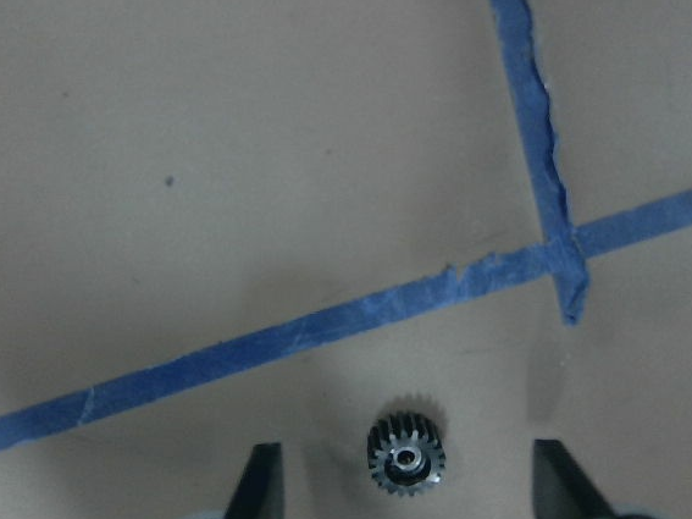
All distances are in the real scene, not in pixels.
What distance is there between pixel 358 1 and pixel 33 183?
0.304ft

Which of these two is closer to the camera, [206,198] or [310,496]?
[206,198]

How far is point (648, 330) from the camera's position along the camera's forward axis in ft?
0.529

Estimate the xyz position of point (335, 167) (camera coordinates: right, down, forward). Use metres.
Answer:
(-0.003, -0.024, 0.146)

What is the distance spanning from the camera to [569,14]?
0.452ft

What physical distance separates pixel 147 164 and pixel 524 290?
0.106 m

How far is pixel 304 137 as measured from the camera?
14.4 centimetres

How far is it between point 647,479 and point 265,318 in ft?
0.428

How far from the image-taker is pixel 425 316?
15.8 centimetres

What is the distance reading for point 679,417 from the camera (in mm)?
169

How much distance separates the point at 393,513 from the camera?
0.175 metres

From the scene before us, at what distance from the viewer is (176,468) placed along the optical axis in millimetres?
168

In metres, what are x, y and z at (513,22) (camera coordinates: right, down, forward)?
(0.041, -0.058, 0.138)

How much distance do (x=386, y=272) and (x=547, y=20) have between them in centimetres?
7.6

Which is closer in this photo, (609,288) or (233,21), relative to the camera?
(233,21)

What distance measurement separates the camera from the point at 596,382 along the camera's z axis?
165mm

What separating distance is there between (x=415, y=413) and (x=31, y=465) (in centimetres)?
11.3

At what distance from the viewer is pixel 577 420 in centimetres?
16.8

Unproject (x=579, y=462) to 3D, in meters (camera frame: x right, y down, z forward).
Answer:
(0.072, 0.063, 0.172)
